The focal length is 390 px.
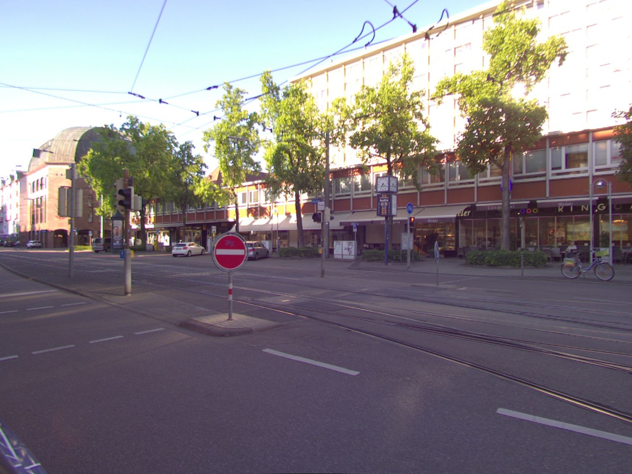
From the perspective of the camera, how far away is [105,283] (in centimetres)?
1382

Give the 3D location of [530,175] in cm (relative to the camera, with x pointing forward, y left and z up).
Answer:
(2578, -1398, 388)

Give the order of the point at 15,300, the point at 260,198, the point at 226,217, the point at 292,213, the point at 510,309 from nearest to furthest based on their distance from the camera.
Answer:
the point at 510,309, the point at 15,300, the point at 292,213, the point at 260,198, the point at 226,217

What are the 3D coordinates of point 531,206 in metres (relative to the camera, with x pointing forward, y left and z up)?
(27.33, -14.90, 2.02)

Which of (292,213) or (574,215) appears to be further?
(292,213)

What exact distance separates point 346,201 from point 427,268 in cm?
1407

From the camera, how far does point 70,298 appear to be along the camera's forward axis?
1084cm

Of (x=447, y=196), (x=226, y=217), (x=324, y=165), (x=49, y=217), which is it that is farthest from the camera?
(x=49, y=217)

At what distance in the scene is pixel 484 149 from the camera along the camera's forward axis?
925 inches

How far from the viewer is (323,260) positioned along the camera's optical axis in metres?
32.3

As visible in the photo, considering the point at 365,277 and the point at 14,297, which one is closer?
the point at 14,297

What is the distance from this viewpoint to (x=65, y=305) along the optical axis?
9650 mm

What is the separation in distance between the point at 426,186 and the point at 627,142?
43.8 feet

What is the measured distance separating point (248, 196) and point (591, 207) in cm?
3432

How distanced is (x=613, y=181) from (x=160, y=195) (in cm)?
4933

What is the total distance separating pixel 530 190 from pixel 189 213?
46.2m

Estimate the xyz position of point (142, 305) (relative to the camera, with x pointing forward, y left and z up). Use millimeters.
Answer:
(9364, 4137, -1580)

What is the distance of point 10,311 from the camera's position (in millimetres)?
8903

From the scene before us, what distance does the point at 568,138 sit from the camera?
79.4 ft

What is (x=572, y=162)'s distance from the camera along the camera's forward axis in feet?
95.1

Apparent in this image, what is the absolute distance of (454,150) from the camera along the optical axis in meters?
24.4

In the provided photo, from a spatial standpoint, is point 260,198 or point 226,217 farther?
point 226,217

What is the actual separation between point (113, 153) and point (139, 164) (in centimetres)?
592
